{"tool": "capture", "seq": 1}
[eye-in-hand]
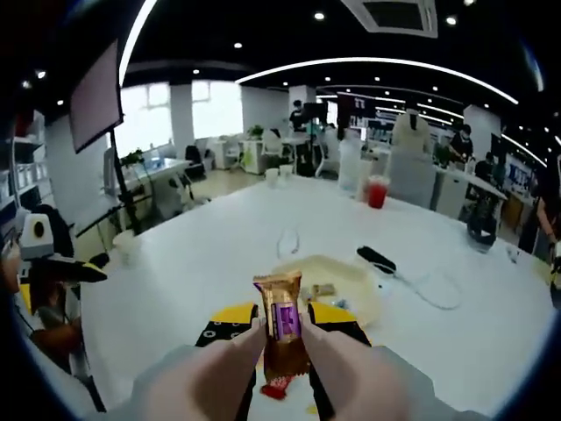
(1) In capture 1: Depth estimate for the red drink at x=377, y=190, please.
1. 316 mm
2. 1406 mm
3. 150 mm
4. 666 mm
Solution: 4
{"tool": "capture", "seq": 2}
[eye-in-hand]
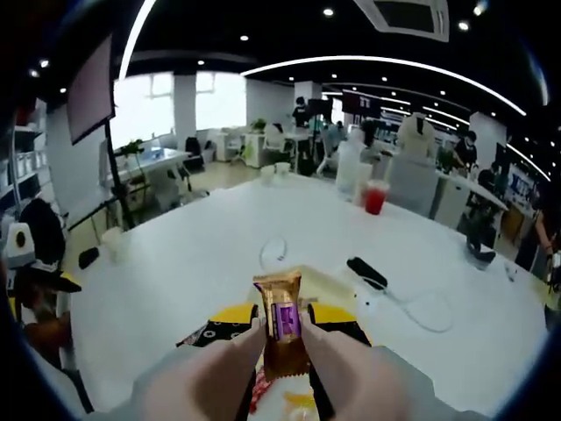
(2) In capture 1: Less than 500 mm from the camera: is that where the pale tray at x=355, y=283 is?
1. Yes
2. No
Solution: 1
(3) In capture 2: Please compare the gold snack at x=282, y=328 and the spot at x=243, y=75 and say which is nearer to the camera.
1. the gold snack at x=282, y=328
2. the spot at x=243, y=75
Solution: 1
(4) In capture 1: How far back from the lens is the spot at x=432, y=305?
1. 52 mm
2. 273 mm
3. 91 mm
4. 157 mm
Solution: 2
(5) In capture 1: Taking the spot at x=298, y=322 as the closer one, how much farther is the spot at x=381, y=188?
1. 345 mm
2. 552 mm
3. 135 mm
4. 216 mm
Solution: 2
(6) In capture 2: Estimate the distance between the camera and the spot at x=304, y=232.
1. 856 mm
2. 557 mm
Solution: 2
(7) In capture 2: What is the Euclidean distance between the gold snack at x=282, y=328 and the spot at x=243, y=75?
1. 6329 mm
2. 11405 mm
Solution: 1
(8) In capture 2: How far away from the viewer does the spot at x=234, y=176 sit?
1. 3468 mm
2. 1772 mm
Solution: 1
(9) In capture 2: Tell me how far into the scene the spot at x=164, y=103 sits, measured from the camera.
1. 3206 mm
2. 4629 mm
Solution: 1
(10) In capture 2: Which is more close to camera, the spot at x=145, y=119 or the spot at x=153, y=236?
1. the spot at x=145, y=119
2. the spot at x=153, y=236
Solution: 2
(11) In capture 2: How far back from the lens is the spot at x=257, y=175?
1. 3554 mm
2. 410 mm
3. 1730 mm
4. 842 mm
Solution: 1
